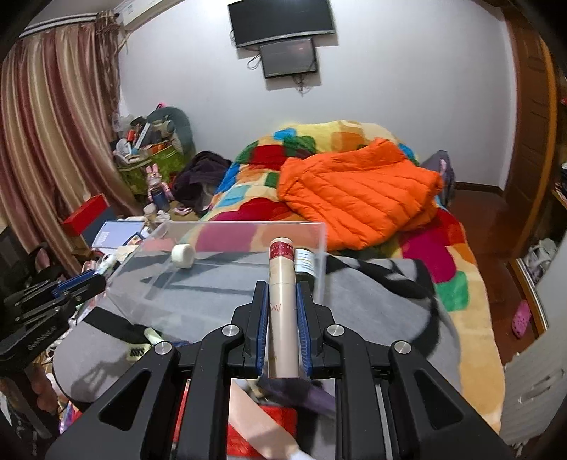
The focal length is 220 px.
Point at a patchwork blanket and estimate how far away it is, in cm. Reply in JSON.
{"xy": [443, 255], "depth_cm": 43.1}
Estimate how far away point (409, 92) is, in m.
1.18
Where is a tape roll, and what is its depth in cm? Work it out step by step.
Location: (183, 255)
Opposite edges: (183, 243), (183, 269)
Apparent size = 269 − 243 = 26 px
Actual size ≈ 4.0 cm
Depth = focal length × actual size / apparent size = 220 × 4.0 / 26 = 33.8 cm
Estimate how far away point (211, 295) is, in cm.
28.8
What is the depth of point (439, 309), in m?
0.20
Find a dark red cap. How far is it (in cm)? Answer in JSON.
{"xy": [281, 250], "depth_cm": 13.5}
